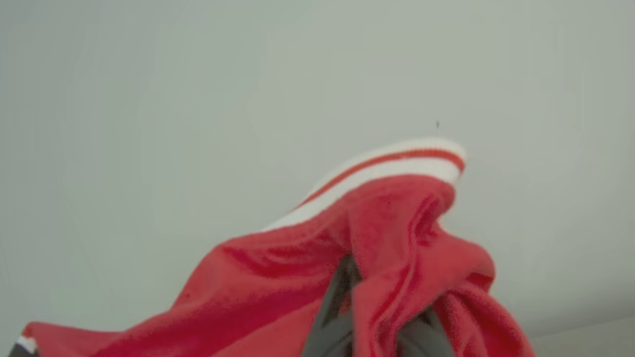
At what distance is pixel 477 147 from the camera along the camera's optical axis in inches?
19.78

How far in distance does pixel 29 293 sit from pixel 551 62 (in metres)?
0.701

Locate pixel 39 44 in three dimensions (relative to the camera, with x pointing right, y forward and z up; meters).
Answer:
(-0.273, 0.443, 0.131)

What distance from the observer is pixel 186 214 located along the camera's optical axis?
1.647ft

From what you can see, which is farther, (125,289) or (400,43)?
(125,289)

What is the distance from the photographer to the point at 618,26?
47.2cm

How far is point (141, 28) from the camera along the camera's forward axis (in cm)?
44.5

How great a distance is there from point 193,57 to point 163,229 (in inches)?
7.98

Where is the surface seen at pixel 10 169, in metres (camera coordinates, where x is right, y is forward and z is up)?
(-0.331, 0.470, 0.009)

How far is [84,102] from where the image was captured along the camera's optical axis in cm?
46.0

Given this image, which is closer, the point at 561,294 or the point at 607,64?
the point at 607,64

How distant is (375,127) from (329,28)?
0.116 meters

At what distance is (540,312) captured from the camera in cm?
60.1

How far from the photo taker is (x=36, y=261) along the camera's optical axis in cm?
50.6

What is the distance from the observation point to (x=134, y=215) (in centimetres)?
49.8

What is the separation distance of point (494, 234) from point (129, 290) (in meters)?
0.495

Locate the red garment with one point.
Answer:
[250, 356]
